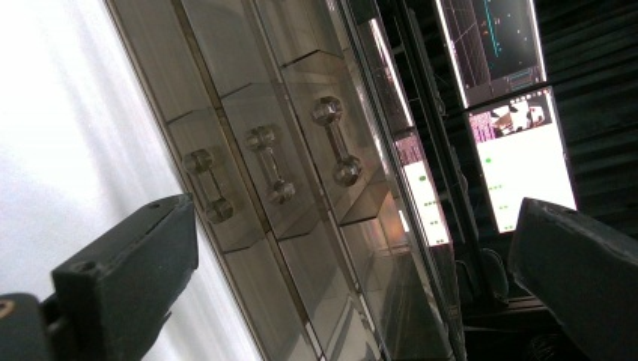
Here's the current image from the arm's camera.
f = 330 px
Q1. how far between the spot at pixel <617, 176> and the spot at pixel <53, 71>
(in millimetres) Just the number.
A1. 2045

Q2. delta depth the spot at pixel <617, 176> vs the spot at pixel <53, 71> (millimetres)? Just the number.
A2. 1394

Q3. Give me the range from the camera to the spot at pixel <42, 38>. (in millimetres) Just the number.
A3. 122

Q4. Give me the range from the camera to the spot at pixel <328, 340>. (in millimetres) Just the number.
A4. 164

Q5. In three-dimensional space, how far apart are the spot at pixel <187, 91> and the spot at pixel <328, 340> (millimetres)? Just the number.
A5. 139

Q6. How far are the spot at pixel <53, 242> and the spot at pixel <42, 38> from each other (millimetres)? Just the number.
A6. 77

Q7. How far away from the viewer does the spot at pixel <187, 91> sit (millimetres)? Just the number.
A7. 149

